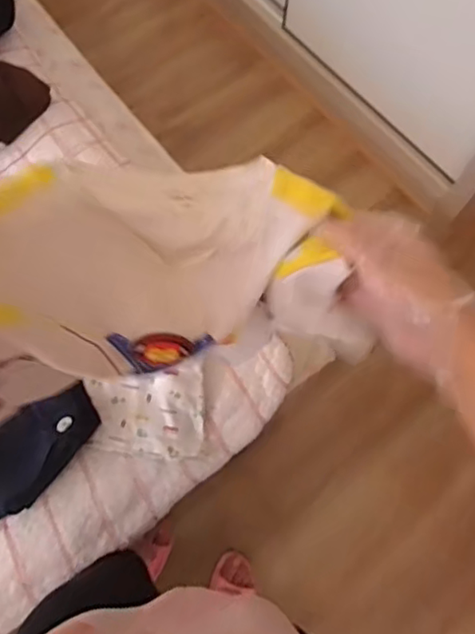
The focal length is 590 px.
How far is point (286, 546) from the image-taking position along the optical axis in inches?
54.46

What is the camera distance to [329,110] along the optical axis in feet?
5.22

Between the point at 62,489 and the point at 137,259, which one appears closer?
the point at 137,259

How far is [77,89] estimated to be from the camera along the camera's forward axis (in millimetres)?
1111

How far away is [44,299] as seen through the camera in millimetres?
409

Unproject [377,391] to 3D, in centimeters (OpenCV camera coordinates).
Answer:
(31.2, 14.6, 140.3)

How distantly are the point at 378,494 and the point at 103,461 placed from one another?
68.7 cm

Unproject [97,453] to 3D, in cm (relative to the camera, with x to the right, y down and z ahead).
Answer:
(-20.1, 18.1, 90.9)

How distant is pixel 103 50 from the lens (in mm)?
1755

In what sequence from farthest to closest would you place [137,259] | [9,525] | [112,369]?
[9,525] > [112,369] > [137,259]

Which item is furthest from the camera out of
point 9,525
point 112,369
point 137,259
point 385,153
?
point 385,153

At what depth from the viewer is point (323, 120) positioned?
161.1 centimetres

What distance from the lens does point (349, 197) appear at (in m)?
1.68

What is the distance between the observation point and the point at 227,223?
0.42m

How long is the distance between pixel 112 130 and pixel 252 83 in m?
0.73

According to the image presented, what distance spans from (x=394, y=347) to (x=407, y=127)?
1290 mm

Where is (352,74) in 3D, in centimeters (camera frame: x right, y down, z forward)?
(31.6, -66.6, 150.8)

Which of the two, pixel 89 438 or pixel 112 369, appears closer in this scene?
pixel 112 369

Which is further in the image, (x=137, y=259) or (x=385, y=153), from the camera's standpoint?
(x=385, y=153)

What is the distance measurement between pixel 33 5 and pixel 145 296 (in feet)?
3.41

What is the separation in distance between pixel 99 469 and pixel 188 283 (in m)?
0.53

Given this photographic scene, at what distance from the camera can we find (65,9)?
182.3 cm

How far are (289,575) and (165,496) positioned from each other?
1.831 feet
